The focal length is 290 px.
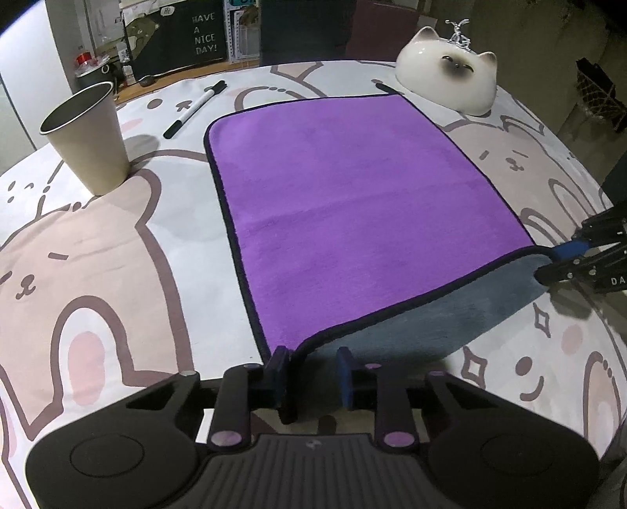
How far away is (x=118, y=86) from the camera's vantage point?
51.01 inches

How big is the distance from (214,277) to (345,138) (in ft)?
0.69

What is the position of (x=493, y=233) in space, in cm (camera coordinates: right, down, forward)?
(18.2, -5.2, 25.1)

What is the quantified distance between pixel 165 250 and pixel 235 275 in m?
0.07

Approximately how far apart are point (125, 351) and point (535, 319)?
346 millimetres

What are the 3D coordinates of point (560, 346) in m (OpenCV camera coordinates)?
(0.242, 0.059, 0.204)

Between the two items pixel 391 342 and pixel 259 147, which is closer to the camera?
pixel 391 342

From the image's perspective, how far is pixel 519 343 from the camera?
204mm

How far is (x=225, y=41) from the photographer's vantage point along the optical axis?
51.60 inches

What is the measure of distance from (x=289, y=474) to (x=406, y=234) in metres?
0.22

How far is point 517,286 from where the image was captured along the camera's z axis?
0.21 metres

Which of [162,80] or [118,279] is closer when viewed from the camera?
[118,279]

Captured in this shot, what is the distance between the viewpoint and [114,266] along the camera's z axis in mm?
207

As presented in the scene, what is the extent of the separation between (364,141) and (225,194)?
164mm

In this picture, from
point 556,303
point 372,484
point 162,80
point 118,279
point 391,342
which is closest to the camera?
point 372,484

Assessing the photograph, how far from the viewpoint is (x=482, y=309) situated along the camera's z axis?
0.648ft

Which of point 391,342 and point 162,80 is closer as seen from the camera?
point 391,342

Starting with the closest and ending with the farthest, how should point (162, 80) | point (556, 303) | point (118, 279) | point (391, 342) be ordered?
1. point (391, 342)
2. point (118, 279)
3. point (556, 303)
4. point (162, 80)

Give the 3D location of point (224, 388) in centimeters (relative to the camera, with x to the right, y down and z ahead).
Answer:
(-2.8, 3.3, 8.6)

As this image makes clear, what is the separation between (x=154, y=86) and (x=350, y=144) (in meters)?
1.84

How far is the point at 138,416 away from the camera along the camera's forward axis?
62 mm

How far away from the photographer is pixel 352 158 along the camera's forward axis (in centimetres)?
27.7

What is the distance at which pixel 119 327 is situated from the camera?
7.30 inches
